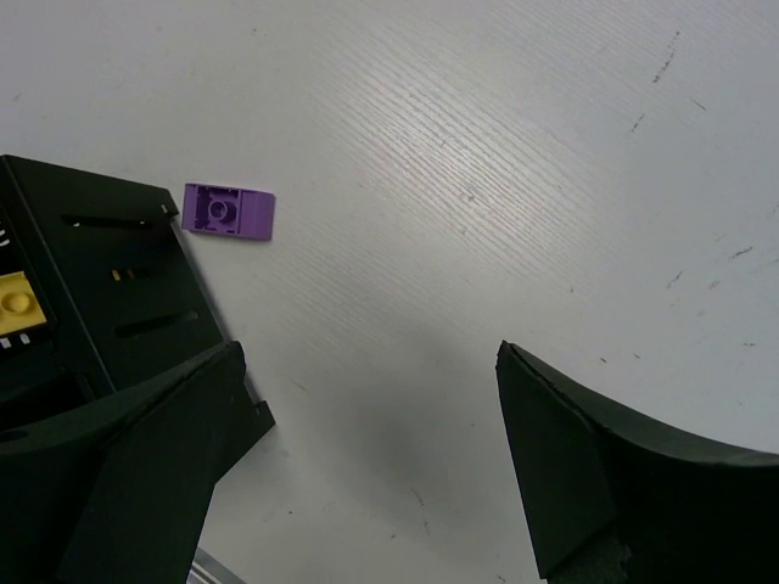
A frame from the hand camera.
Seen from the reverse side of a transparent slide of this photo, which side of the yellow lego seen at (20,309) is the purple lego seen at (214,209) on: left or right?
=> left
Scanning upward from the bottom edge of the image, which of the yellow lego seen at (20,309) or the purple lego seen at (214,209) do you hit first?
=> the yellow lego
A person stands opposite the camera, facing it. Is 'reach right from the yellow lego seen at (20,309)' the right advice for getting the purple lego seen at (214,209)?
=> no
